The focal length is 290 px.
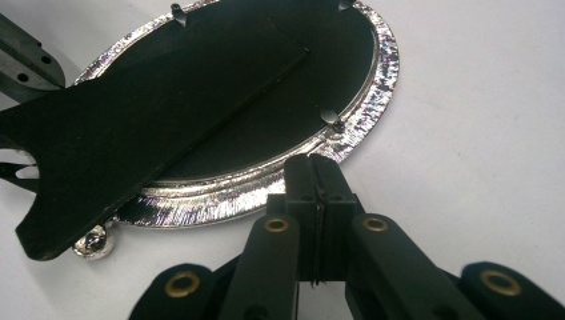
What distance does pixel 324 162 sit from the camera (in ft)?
0.295

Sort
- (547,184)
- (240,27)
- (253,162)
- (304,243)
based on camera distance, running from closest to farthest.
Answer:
(304,243) → (253,162) → (547,184) → (240,27)

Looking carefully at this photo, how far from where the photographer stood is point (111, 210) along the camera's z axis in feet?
0.298

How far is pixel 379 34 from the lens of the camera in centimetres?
15.2

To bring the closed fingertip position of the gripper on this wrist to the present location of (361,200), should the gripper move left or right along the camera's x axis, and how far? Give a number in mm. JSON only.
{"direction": "right", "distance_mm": 22}

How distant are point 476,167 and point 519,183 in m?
0.017

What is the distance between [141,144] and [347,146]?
79 mm

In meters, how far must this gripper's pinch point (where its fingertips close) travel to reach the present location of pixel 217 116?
0.042

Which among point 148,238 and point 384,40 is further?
point 384,40

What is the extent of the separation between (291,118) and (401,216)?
5.9 centimetres

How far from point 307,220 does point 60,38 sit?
0.175 metres

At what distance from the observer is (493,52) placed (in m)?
0.163

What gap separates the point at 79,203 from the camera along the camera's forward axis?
0.090 m

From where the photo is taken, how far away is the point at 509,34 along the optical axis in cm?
17.2

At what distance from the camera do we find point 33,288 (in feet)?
0.307

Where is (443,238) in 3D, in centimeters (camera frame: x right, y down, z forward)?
(6.0, 2.9, 10.7)

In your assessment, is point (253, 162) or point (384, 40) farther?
point (384, 40)

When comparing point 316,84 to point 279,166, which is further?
point 316,84

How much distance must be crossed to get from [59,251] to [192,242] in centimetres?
3.8

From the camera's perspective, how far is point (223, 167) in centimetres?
10.8

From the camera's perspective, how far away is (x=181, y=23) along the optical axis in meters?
0.154

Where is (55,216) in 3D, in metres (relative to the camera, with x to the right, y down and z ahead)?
(-0.069, 0.017, 0.087)

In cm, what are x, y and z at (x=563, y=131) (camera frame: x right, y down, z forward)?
(13.2, -1.3, 13.6)

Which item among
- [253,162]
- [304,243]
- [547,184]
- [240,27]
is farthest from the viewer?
[240,27]

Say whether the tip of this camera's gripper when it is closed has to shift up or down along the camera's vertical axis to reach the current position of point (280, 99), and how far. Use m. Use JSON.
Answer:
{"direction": "up", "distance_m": 0.033}

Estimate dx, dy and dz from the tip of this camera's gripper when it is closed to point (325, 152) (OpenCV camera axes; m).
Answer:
(0.008, -0.009, 0.000)
